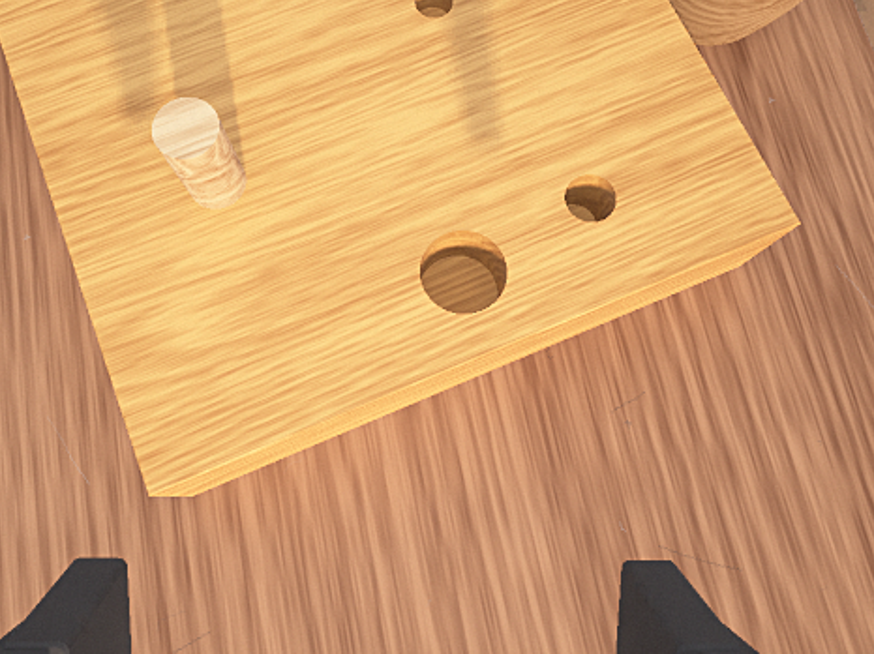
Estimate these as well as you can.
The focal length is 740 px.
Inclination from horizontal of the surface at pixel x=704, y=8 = 80°
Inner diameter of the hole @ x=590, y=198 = 1.4 cm
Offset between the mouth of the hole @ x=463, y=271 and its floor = 2.2 cm
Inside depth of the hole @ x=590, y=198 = 2.2 cm
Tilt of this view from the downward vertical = 13°
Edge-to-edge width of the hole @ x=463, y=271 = 2.4 cm
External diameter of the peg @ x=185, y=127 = 1.7 cm
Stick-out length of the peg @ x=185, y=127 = 3.2 cm
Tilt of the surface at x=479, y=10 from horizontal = 0°
